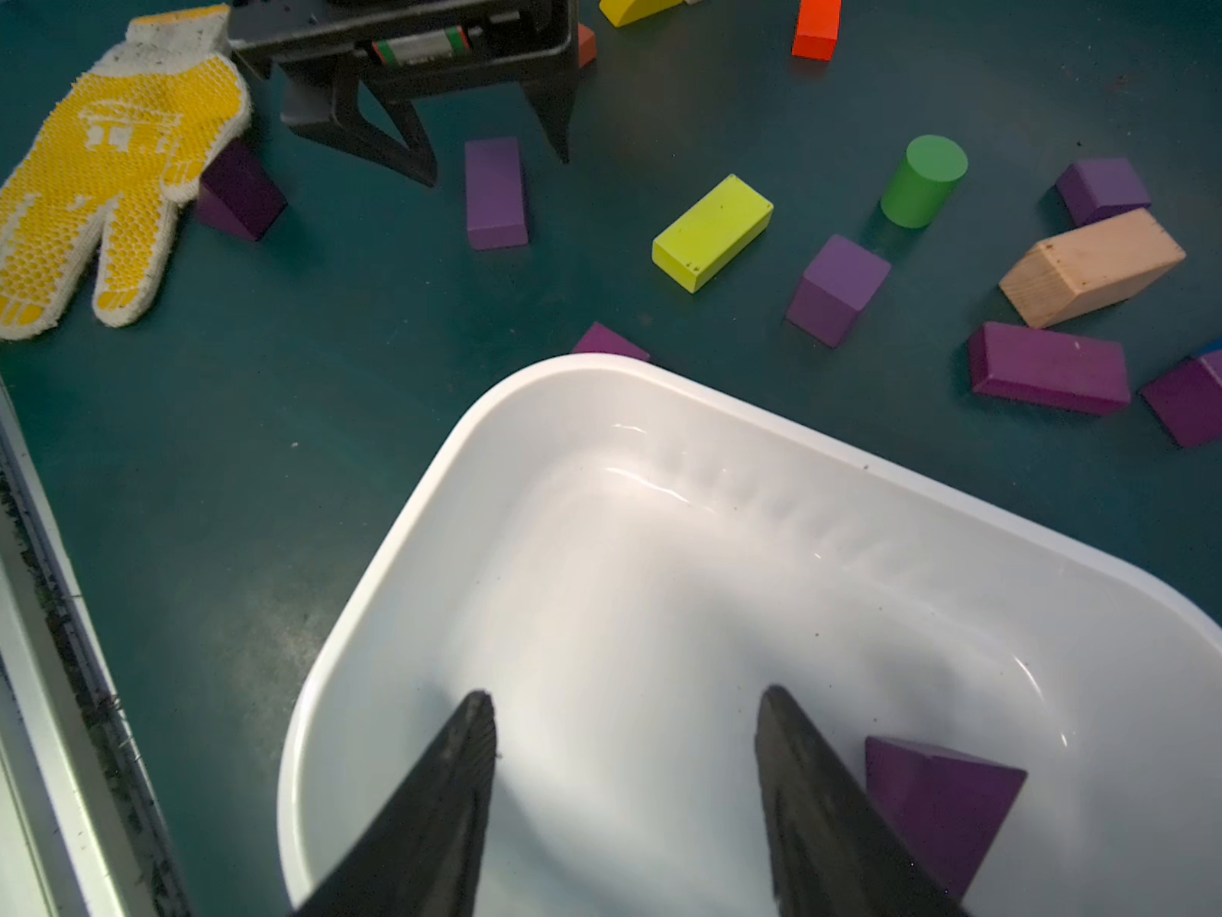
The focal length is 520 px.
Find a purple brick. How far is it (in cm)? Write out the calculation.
Pixel: (1029, 364)
Endpoints: (1044, 405), (1056, 332)
Apparent size = √((1056 - 1044)² + (405 - 332)²) = 74 px
True size ≈ 3.2 cm
Depth = focal length · true size / apparent size = 520 · 3.2 / 74 = 22.5 cm
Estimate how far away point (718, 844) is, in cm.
17.7
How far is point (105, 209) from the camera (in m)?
0.280
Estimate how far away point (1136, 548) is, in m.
0.217
